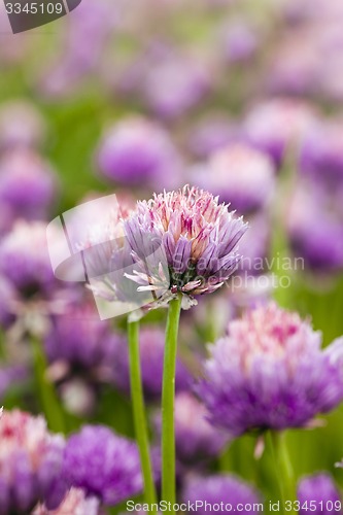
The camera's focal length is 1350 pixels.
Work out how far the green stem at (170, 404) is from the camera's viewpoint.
About 348 mm
